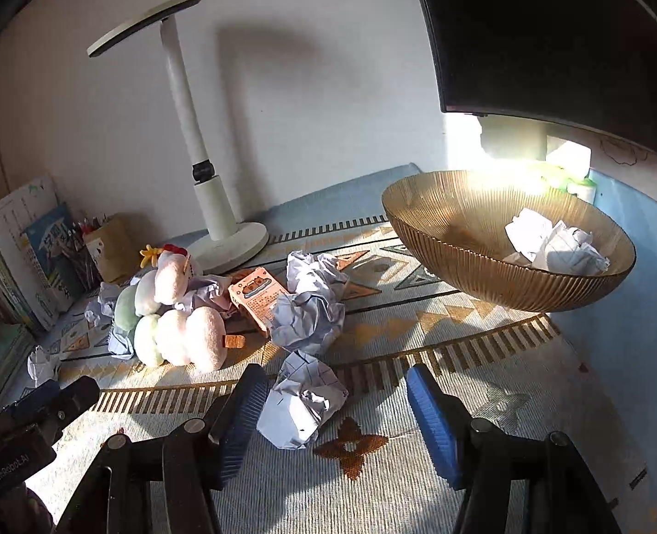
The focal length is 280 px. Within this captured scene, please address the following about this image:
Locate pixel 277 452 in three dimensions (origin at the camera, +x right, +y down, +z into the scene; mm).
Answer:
(-33, 113, 145)

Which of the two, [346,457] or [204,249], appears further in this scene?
[204,249]

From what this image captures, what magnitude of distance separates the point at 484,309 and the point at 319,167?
353mm

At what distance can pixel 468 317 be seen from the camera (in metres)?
0.21

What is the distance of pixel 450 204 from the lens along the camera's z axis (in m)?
0.34

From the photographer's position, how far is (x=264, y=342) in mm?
234

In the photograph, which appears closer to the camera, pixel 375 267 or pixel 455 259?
pixel 455 259

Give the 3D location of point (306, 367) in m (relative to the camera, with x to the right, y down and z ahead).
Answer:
(-0.014, 0.063, 0.171)

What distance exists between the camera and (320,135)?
1.428ft

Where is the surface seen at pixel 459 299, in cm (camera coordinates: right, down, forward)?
(11.8, 2.7, 23.4)

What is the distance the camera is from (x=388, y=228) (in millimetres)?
383

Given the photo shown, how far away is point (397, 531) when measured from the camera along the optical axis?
0.09 metres

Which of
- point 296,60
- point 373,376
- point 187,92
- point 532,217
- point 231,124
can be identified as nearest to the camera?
point 373,376

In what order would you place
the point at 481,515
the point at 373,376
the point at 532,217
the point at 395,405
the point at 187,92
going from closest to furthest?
the point at 481,515 < the point at 395,405 < the point at 373,376 < the point at 532,217 < the point at 187,92

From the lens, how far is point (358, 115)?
42.0 centimetres

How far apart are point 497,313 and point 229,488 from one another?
24.0 cm

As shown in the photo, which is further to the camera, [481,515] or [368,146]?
[368,146]

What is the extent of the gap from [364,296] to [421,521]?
198mm

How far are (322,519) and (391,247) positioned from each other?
0.949 feet

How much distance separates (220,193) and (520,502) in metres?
0.48

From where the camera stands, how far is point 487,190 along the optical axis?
0.33 m

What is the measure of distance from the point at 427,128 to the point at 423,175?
0.579 feet

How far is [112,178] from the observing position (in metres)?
0.43
